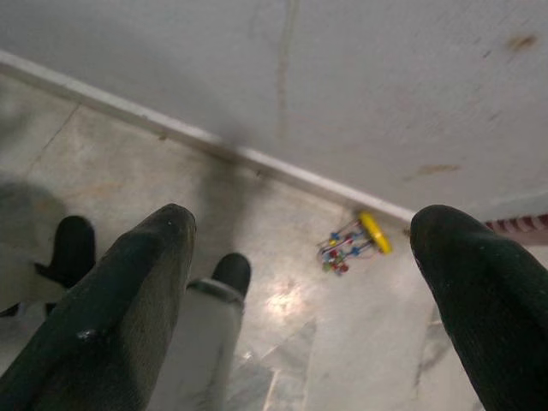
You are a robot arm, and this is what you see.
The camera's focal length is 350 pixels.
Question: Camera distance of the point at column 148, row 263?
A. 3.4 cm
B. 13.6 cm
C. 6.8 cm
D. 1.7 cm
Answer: C

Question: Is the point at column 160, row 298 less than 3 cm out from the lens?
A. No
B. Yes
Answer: A

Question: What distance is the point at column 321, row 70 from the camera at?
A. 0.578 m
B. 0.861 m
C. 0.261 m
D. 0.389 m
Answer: C

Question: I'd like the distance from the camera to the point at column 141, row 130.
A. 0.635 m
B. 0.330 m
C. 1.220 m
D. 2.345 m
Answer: A

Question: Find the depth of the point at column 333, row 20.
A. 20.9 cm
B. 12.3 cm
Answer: A

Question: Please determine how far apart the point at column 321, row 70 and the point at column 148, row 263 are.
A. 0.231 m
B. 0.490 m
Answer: A

